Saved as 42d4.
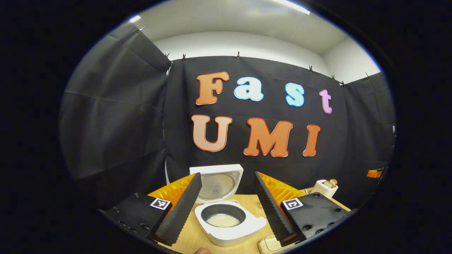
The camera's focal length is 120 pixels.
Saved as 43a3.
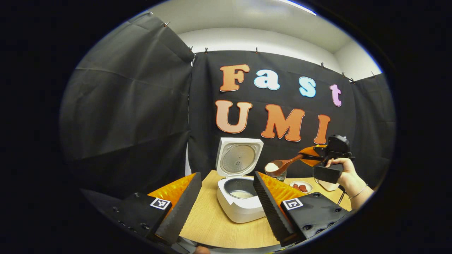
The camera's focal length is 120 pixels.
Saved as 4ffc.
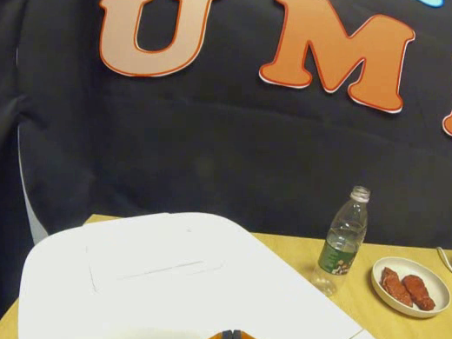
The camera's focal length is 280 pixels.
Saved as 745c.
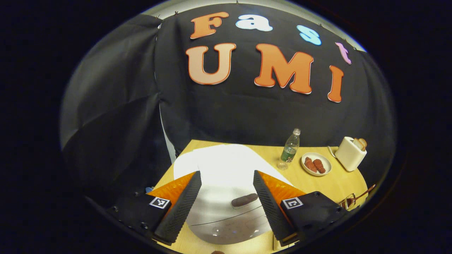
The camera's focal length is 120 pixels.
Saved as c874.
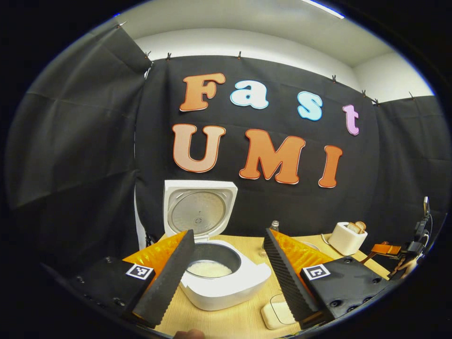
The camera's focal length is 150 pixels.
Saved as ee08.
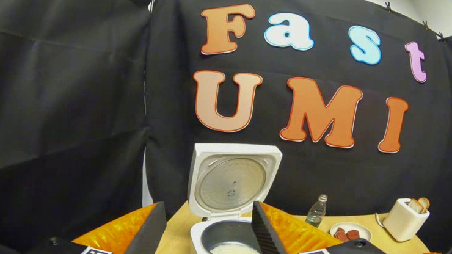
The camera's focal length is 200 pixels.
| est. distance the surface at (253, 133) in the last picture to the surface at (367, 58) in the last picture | 68.3 cm |
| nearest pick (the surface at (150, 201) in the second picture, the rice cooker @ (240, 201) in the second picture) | the surface at (150, 201) in the second picture |
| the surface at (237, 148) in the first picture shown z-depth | 78.4 cm |
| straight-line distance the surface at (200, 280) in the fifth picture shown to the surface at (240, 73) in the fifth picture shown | 109.7 cm |
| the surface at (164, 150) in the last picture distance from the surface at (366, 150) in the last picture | 99.1 cm |
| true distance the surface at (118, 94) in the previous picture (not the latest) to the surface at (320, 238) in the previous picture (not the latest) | 154.7 cm |
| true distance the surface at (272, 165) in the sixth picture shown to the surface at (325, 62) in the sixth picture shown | 58.6 cm |
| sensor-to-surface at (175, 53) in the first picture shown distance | 86.3 cm |
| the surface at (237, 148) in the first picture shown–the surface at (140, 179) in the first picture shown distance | 76.8 cm |
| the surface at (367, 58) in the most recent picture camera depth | 67.1 cm |
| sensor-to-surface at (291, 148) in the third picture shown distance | 58.2 cm |
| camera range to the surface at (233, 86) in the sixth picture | 81.7 cm |
